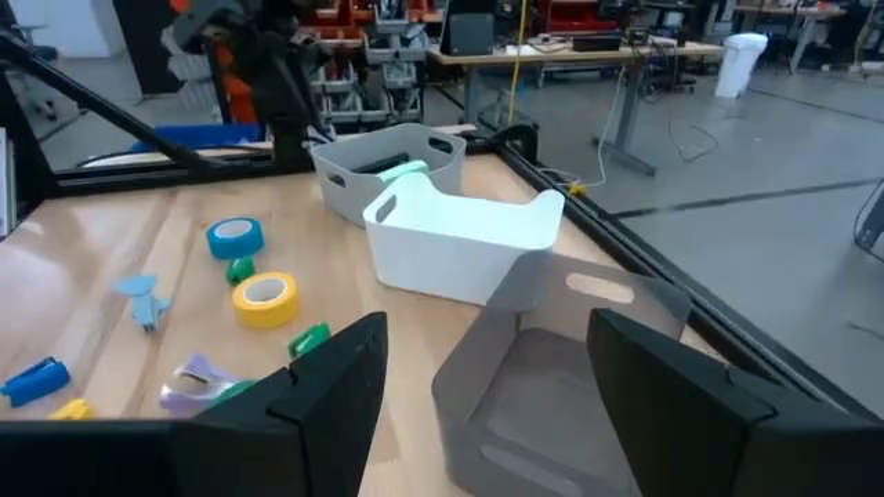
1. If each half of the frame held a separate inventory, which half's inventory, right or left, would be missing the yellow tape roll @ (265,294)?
right
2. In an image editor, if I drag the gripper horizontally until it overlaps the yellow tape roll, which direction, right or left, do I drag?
left
